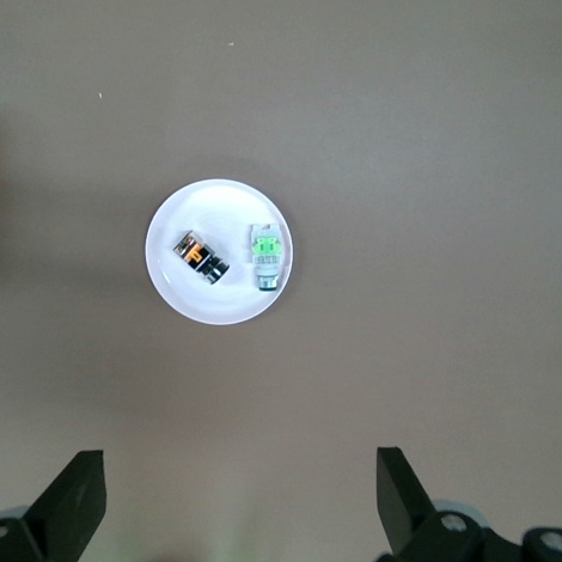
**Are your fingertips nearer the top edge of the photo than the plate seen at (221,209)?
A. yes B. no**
B.

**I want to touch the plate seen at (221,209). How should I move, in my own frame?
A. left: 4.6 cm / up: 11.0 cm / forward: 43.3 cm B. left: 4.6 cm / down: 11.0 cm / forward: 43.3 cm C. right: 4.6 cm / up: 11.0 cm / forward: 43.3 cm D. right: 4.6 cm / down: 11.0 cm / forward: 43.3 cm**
A.

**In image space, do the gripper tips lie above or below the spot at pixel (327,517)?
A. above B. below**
A.

